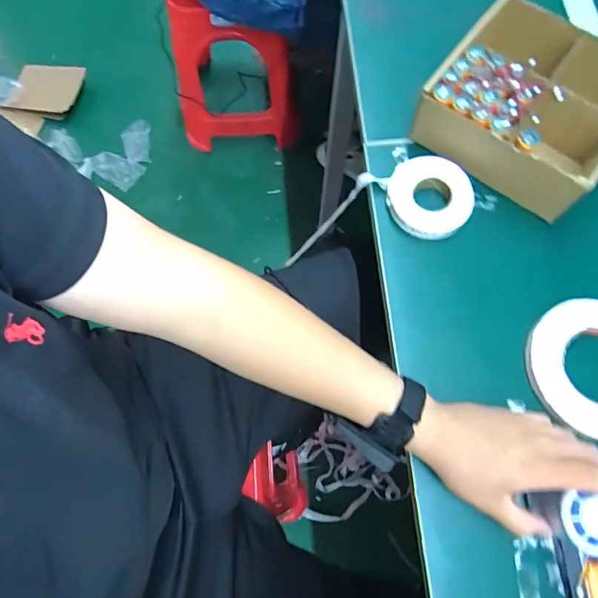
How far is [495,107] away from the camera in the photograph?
44.3 cm

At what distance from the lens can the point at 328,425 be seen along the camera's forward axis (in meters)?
1.094

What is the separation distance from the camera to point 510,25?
475 mm

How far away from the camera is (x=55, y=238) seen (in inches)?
10.10

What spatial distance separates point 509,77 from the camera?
0.451 m

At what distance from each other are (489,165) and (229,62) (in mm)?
1117

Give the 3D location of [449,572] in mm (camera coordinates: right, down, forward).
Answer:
(133, 242, 376)

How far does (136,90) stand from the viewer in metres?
1.591

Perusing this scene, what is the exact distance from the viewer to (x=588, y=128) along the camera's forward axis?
1.501ft

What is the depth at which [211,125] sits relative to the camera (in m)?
1.277

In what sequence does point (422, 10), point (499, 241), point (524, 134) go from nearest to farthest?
point (524, 134) → point (499, 241) → point (422, 10)

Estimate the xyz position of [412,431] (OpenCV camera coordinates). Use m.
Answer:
(0.096, 0.112, 0.360)

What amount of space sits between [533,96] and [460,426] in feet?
1.119

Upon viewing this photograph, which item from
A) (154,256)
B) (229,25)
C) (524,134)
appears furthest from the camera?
(229,25)

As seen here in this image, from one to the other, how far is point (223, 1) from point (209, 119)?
37.7 cm

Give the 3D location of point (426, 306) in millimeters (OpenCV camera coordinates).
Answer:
(141, 9, 473)

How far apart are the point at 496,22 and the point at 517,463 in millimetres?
456

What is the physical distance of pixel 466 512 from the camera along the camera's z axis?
391 millimetres

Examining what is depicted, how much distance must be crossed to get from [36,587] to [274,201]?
1.132 metres

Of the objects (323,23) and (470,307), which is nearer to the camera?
(470,307)

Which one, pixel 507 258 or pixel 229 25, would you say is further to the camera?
pixel 229 25

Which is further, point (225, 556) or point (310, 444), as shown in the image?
point (310, 444)

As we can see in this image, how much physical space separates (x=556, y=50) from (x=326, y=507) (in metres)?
0.987
